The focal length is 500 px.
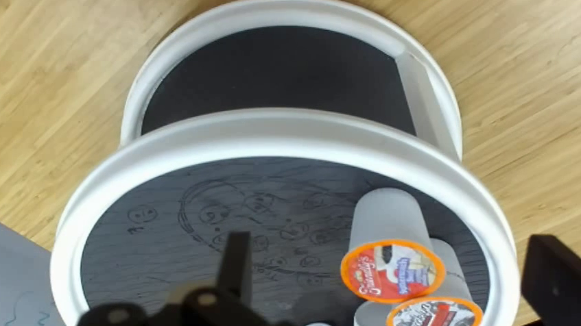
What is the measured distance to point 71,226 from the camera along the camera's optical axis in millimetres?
285

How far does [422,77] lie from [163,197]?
195 millimetres

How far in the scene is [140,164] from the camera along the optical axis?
25.7 centimetres

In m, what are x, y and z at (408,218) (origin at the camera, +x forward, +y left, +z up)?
(0.246, -0.058, -0.028)

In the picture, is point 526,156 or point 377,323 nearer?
point 377,323

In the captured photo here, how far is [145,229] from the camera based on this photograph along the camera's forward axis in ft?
0.961

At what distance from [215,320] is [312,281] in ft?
0.730

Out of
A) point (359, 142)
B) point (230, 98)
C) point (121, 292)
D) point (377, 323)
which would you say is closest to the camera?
point (359, 142)

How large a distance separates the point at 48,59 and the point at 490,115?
1.245 ft

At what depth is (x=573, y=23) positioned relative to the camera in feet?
1.268

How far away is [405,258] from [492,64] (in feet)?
0.797

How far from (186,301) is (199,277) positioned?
0.712 feet

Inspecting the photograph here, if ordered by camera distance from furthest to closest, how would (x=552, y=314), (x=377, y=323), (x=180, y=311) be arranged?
1. (x=377, y=323)
2. (x=552, y=314)
3. (x=180, y=311)

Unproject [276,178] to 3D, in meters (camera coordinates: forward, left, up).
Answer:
(0.265, 0.008, -0.008)

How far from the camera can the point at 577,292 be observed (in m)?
0.127

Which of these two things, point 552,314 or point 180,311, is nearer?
point 180,311

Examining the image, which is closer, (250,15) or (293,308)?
(293,308)

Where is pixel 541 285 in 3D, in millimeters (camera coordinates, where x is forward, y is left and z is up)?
(146, -74, -36)

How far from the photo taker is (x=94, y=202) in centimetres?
27.3

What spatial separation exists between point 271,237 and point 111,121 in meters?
0.241

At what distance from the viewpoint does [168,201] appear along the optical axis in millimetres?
277

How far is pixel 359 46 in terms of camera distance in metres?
0.386

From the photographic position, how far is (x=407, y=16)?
1.279ft
